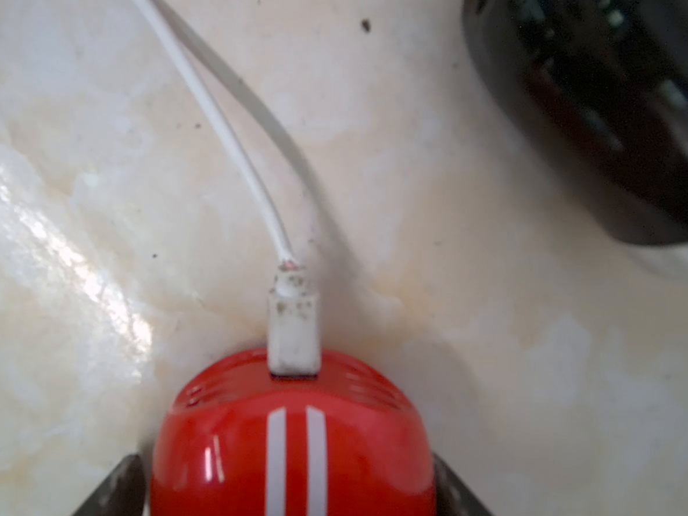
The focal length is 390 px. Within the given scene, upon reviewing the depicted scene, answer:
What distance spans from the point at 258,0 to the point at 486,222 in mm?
67

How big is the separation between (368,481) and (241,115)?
2.76 inches

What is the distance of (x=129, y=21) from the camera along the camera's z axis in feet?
0.243

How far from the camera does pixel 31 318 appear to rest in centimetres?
8.0

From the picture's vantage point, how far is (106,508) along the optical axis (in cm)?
7.1

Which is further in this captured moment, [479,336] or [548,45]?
[479,336]

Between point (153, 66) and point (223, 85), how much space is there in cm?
1.5

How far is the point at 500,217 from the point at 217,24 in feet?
0.240

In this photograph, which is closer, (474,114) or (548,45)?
(548,45)

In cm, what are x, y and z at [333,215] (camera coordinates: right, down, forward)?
(-0.3, -0.9, 8.8)

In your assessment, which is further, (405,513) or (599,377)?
(599,377)

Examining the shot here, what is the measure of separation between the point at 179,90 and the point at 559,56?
0.069m

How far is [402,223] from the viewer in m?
0.091

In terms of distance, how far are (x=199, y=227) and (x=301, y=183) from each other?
0.97 inches

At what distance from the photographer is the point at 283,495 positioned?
0.062 m

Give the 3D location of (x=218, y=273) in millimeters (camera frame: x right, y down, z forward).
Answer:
(-29, 3, 86)

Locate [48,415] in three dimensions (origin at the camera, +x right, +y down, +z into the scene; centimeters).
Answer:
(-7.2, 3.6, 8.4)

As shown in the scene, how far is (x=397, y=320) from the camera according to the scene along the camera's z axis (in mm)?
95

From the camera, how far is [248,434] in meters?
0.063

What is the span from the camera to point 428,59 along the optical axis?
0.284ft

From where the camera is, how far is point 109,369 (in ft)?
0.278
